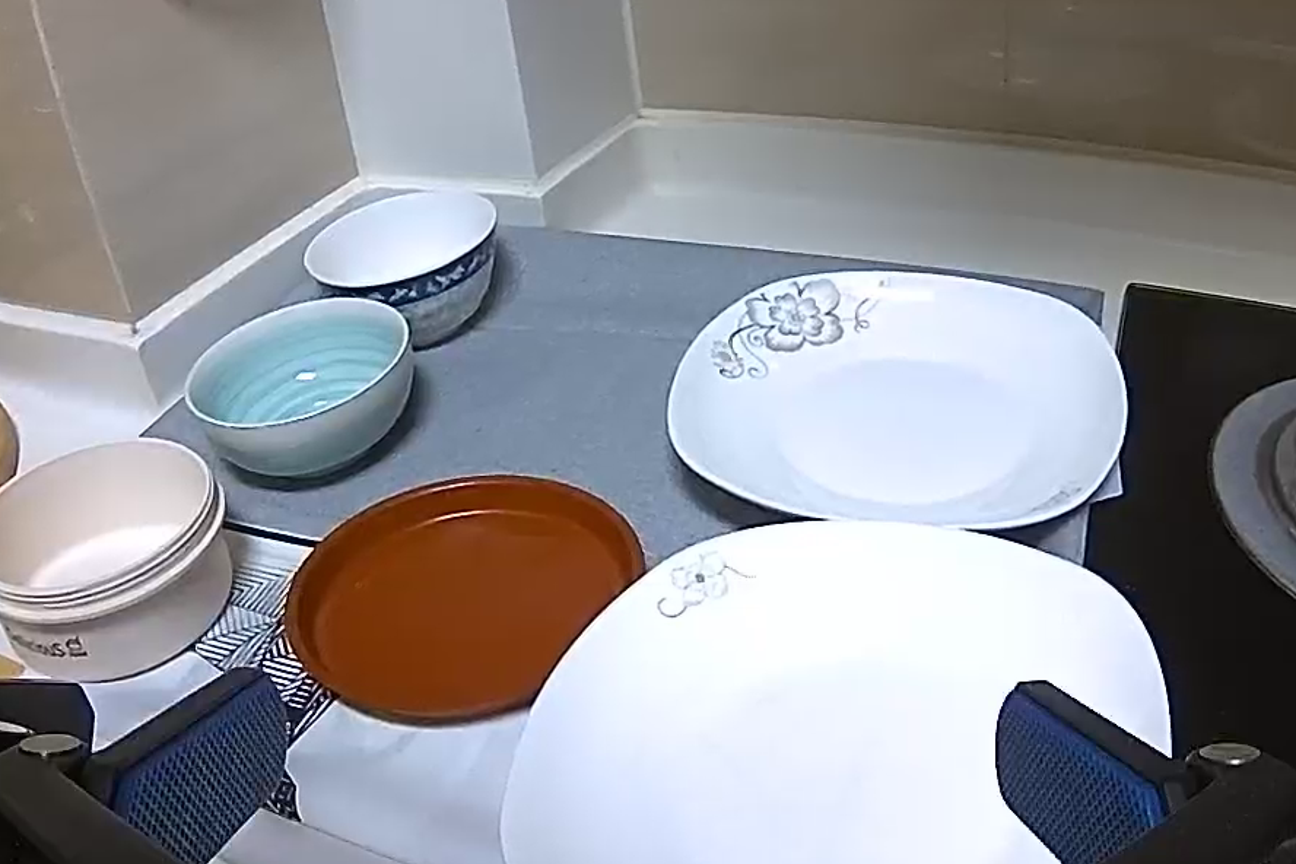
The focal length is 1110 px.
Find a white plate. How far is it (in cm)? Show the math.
Position in the image: (842, 393)
Opposite edges: (673, 382), (1126, 412)
Apparent span = sqrt((1126 - 673)^2 + (412 - 382)^2) = 454 px
Real span: about 20.9 cm
Depth = focal length * real span / apparent span = 1110 * 20.9 / 454 = 51.1 cm
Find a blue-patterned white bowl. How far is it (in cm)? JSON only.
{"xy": [413, 235], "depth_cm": 66.3}
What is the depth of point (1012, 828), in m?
0.32
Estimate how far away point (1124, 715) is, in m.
0.32
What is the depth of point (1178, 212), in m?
0.62
